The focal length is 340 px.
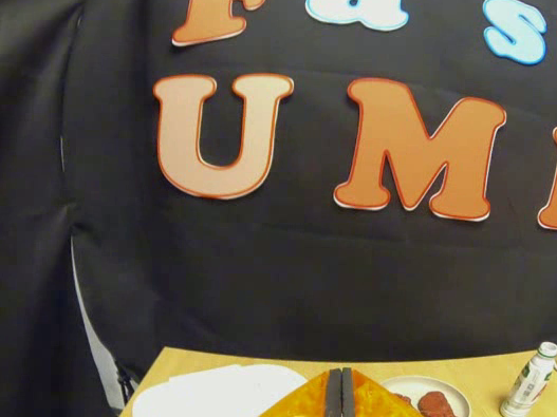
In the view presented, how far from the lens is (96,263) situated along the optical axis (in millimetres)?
837

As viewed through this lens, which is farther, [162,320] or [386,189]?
[162,320]

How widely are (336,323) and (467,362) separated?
1.149ft

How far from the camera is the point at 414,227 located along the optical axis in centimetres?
69.3

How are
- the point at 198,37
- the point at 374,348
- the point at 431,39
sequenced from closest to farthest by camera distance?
the point at 431,39, the point at 198,37, the point at 374,348

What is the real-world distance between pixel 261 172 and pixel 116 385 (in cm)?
93.9

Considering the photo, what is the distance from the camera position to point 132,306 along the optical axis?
87.1cm

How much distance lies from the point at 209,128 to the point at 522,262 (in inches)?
32.90

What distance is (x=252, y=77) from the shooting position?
684 millimetres

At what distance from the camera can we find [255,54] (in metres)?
0.68

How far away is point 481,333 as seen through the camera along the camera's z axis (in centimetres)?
71.2

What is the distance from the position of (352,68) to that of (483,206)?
1.499 feet

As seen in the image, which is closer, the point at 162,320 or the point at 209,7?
the point at 209,7

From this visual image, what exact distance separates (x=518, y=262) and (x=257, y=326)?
0.69m

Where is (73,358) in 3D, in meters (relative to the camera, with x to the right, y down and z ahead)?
(-0.626, 0.461, 0.760)

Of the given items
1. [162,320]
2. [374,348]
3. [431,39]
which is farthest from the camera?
[162,320]

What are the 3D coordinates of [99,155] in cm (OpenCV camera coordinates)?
(-46.9, -16.1, 78.3)

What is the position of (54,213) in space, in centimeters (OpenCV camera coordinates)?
(-59.7, 0.0, 75.0)

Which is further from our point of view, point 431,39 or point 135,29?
point 135,29

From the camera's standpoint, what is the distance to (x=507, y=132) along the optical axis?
0.62m

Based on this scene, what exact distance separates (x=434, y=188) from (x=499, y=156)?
18.4 centimetres

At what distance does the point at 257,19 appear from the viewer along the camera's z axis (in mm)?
662

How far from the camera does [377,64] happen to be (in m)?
0.65
